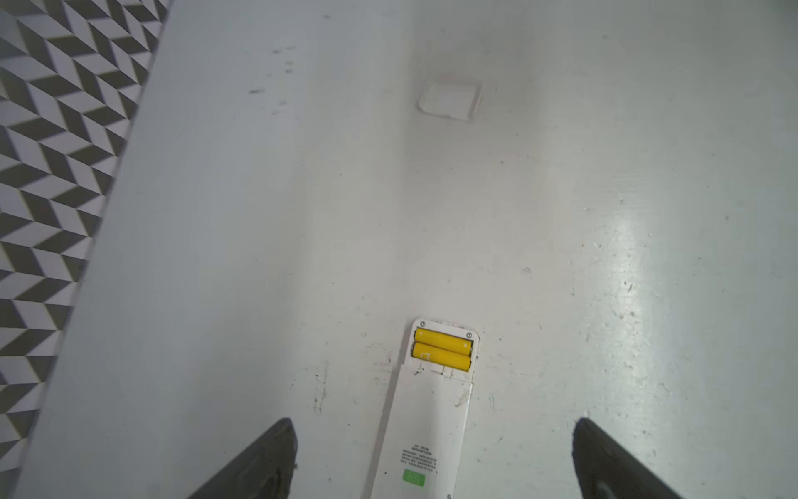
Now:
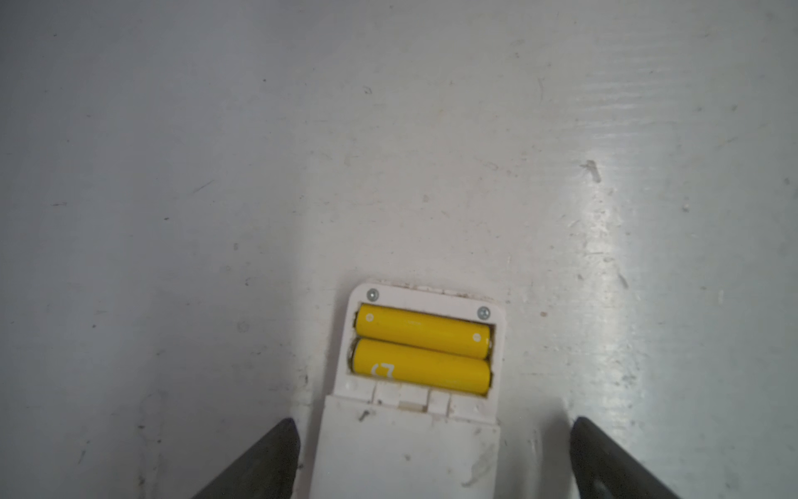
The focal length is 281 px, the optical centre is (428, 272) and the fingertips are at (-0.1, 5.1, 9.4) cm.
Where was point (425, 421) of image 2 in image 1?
[441, 378]
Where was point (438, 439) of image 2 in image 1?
[446, 386]
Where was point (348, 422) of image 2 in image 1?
[409, 375]
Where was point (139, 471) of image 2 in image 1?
[314, 395]
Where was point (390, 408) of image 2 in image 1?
[427, 372]
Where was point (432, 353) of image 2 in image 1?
[446, 351]
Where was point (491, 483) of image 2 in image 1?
[467, 406]
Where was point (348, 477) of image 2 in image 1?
[408, 398]
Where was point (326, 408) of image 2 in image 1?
[401, 369]
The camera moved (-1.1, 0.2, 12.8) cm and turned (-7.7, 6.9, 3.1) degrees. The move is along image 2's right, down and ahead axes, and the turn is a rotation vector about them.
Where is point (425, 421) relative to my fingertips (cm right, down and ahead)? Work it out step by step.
Match in image 1: (441, 378)
Lens distortion: small, but non-square pixels can throw off triangulation
Estimated depth: about 8.6 cm
Right of the camera: about -0.1 cm
Down from the camera: about 4.3 cm
From the fingertips = (right, down, depth) - fingertips = (-0.1, 4.3, 8.6) - (-0.1, 5.1, 9.4) = (0.0, -0.8, -0.8) cm
Between the fingers? maybe
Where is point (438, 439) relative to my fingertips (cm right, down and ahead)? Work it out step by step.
Match in image 1: (446, 386)
Lens distortion: small, but non-square pixels can throw off triangulation
Estimated depth: about 8.6 cm
Right of the camera: about 0.3 cm
Down from the camera: about 4.8 cm
From the fingertips = (right, down, depth) - fingertips = (0.3, 4.8, 8.6) - (-0.1, 5.1, 9.4) = (0.4, -0.3, -0.8) cm
Between the fingers? yes
